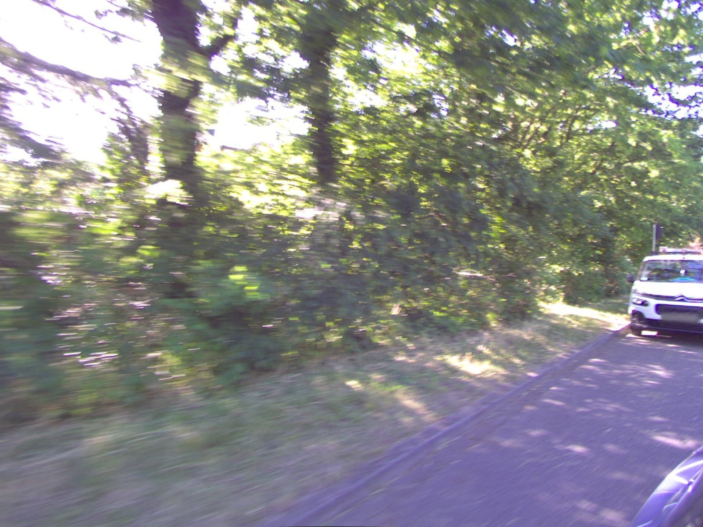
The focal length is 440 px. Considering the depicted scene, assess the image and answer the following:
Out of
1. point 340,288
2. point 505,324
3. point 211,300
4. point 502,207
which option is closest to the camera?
point 211,300

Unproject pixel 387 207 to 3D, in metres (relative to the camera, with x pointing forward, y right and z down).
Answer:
(5.25, 0.43, -0.65)

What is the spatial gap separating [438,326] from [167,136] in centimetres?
494

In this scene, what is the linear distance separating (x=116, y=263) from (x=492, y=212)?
638 cm

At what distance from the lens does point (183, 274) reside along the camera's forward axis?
4540 millimetres

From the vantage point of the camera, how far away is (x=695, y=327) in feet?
28.4

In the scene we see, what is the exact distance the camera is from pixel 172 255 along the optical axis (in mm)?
4465

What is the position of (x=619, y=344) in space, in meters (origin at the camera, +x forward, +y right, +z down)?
(8.24, 4.90, 1.42)

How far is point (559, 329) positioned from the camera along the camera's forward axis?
349 inches

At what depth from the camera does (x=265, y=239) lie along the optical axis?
524 centimetres

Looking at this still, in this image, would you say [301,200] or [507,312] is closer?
[301,200]

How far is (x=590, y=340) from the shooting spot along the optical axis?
8.04 metres

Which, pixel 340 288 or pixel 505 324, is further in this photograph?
pixel 505 324

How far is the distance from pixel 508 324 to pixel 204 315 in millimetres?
6416

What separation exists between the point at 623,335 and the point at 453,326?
15.4ft

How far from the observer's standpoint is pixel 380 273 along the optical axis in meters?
5.22

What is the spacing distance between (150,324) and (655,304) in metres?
9.38

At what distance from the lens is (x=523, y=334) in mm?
7793

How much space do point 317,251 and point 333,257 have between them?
184 millimetres

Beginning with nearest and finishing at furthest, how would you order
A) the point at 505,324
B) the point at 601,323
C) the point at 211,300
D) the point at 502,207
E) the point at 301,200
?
the point at 211,300 → the point at 301,200 → the point at 502,207 → the point at 505,324 → the point at 601,323

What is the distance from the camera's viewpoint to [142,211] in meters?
5.46

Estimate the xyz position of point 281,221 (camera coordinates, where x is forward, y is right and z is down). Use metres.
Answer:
(5.74, -0.93, -0.55)

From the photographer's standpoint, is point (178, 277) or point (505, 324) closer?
point (178, 277)
